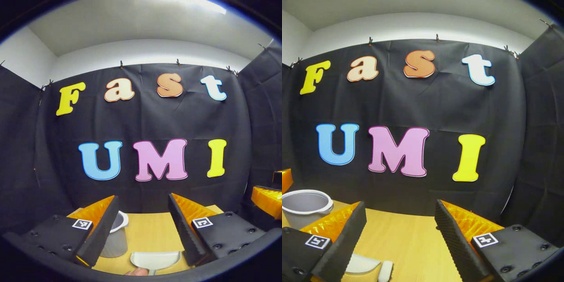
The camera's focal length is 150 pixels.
**Question:** Between the grey garbage bin at pixel <306, 205> and the spot at <507, 122>, what's the distance? Use a full sentence.
**Answer:** Between the grey garbage bin at pixel <306, 205> and the spot at <507, 122>, the distance is 109.7 cm.

**Question:** How much distance separates the camera from the spot at <501, 118>? Use a full sentence.
**Answer:** The depth at the spot at <501, 118> is 72.1 cm.

**Question:** I want to know how far the grey garbage bin at pixel <306, 205> is from the camera. Use a full sentence.
**Answer:** The grey garbage bin at pixel <306, 205> sits 42.0 cm from the camera.

**Question:** If you measured straight from the spot at <368, 253> to the spot at <475, 85> with a ruler, what would you get? Use a full sentence.
**Answer:** The distance of the spot at <368, 253> from the spot at <475, 85> is about 103.8 cm.

**Question:** which is deeper the spot at <313, 63> or the spot at <368, 253>
Use a full sentence.
**Answer:** Of the spot at <313, 63> and the spot at <368, 253>, the camera is farther from the spot at <313, 63>.

